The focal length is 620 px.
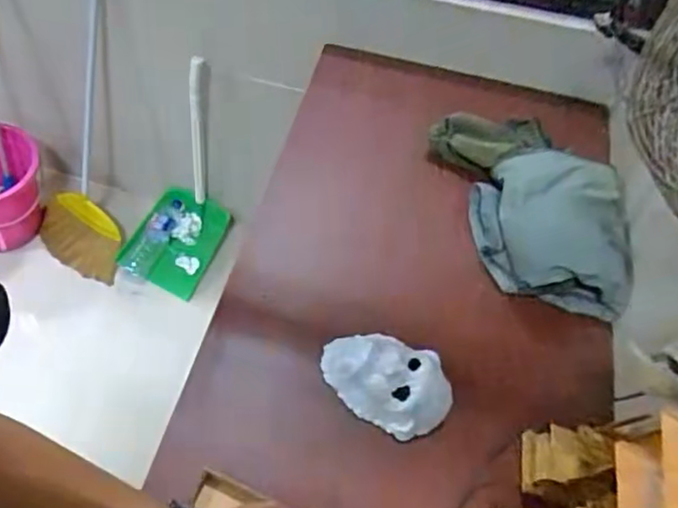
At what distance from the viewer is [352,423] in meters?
0.920

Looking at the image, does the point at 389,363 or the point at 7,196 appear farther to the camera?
the point at 7,196

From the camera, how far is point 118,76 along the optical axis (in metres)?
1.532

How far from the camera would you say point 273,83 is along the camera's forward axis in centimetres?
145.6

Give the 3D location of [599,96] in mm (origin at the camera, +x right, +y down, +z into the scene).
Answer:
(515, -324, 1442)

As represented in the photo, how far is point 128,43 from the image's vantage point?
1430mm

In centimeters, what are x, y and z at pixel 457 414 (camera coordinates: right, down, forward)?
(15.8, 22.7, 94.4)

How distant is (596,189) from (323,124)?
0.671m

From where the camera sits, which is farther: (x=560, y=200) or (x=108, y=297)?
(x=108, y=297)

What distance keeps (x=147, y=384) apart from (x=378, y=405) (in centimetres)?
117.7

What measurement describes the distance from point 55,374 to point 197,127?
93.9cm

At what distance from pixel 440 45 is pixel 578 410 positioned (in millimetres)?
791

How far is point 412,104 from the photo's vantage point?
4.920ft

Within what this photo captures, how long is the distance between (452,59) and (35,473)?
1.209 m

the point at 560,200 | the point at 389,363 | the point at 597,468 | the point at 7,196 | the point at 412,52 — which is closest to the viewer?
the point at 597,468

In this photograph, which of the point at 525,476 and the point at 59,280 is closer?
the point at 525,476

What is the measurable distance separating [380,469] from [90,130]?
1330mm

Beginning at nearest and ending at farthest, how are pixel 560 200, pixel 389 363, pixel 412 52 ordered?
pixel 389 363
pixel 560 200
pixel 412 52

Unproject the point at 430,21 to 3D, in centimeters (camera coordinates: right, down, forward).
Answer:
(17.1, -46.6, 132.5)

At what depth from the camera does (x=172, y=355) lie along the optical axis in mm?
1846

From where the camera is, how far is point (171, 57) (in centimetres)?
143.7

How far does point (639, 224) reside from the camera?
113.2cm

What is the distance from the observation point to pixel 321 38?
4.458 feet
